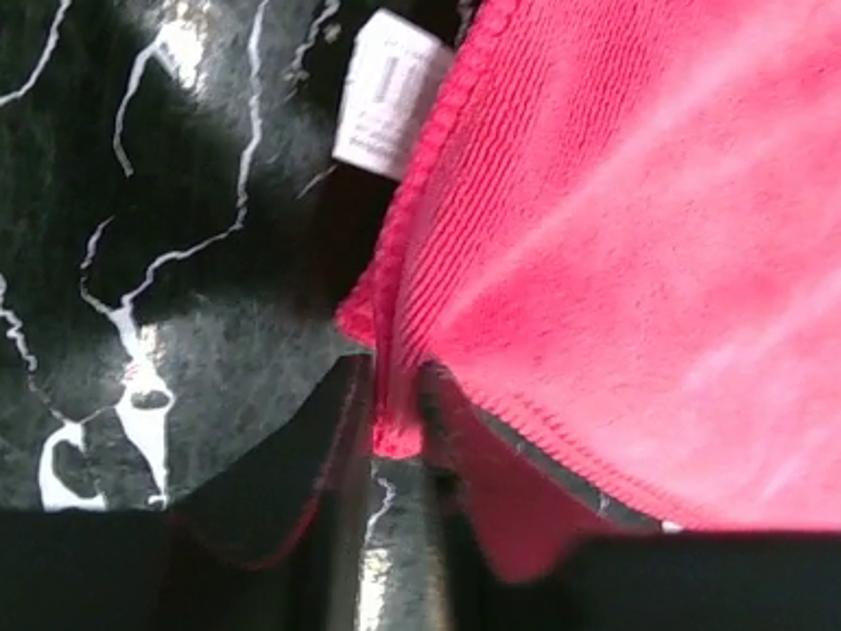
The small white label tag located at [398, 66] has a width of 1.7 cm.
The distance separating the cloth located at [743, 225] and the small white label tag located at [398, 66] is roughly 9.7 cm.
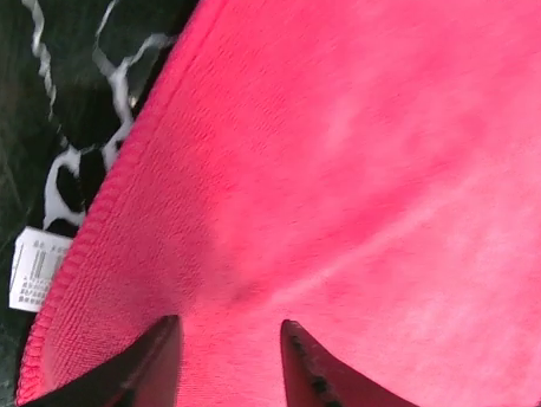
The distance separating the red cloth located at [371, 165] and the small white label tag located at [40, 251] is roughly 11.5 cm.
